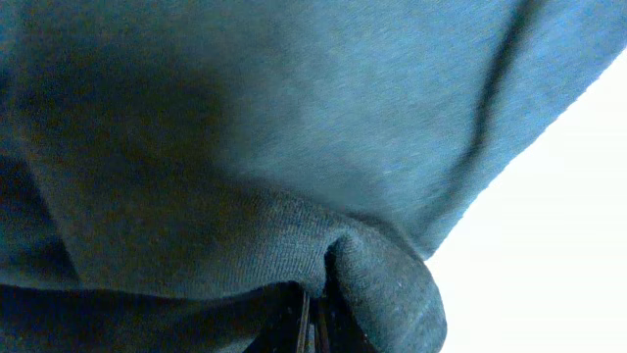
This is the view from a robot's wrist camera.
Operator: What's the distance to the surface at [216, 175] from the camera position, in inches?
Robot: About 3.6in.
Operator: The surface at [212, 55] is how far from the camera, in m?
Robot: Roughly 0.084m.
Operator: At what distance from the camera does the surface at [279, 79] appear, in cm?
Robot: I'd estimate 8.7cm.
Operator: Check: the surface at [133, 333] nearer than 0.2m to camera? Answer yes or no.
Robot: Yes
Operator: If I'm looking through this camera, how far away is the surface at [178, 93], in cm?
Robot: 8.5cm or so.
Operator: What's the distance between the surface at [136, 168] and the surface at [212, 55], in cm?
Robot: Somewhere around 3.7cm.
